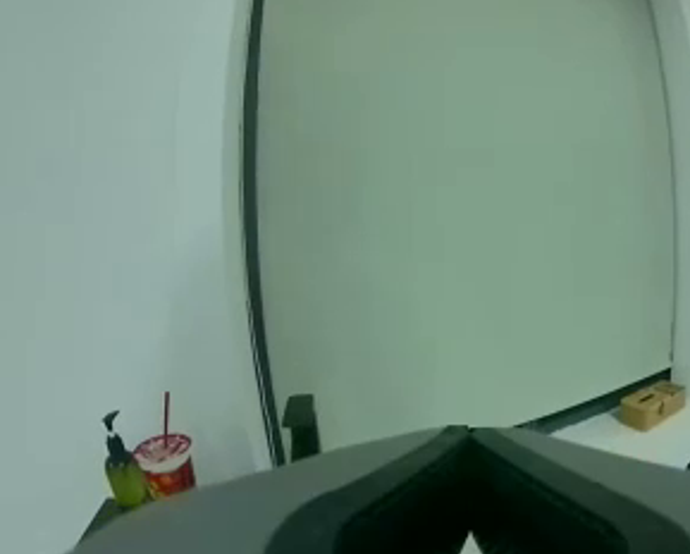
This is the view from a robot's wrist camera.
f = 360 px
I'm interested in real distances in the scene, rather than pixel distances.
Q1. Determine the distance from the spot at pixel (633, 15) to the spot at pixel (578, 392). Round it.
A1. 59 inches

Q2. depth of the spot at pixel (244, 173)
Round it.
A2. 35 inches

Q3. What depth would a depth sensor at the camera report for the spot at pixel (617, 199)? Round it.
A3. 37 inches

Q4. depth of the spot at pixel (633, 15)
Round it.
A4. 35 inches

Q5. For the log: distance between the spot at pixel (564, 383) and the spot at pixel (617, 199)? Round it.
A5. 26 inches

Q6. please estimate depth for the spot at pixel (578, 392)
Round it.
A6. 39 inches

Q7. Report the depth value at the spot at pixel (660, 368). Round it.
A7. 40 inches

